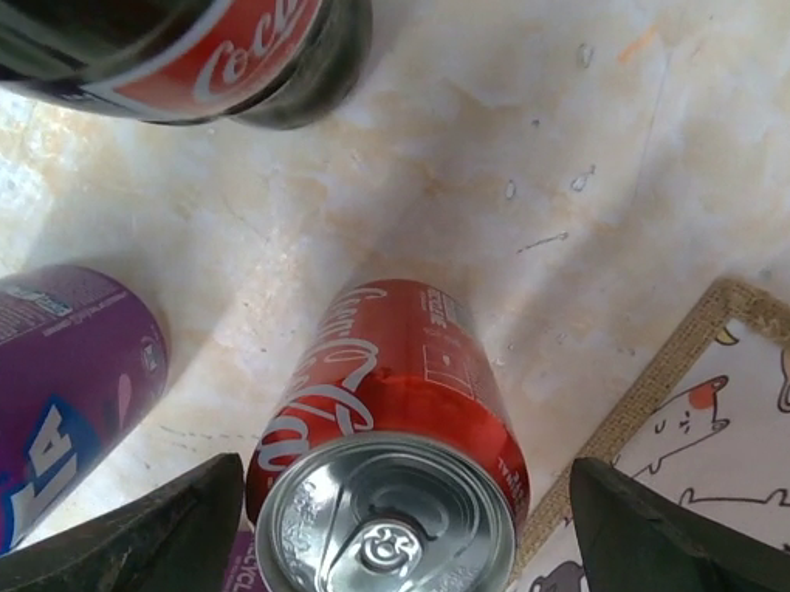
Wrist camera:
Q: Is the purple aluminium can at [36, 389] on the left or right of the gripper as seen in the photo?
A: Left.
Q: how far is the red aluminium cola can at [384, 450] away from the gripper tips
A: 3.0 cm.
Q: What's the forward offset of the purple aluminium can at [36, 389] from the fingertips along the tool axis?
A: 1.3 cm.
